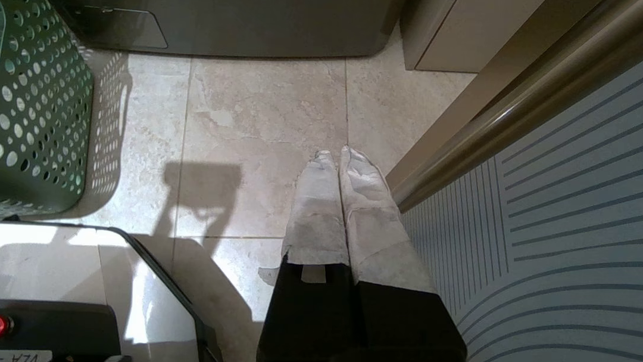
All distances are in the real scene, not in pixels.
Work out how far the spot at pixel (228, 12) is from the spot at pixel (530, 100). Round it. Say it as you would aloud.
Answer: twenty-five inches
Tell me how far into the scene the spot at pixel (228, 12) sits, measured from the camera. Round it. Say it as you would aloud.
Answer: twenty-seven inches
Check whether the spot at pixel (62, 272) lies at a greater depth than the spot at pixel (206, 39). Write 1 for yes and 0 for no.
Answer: 0
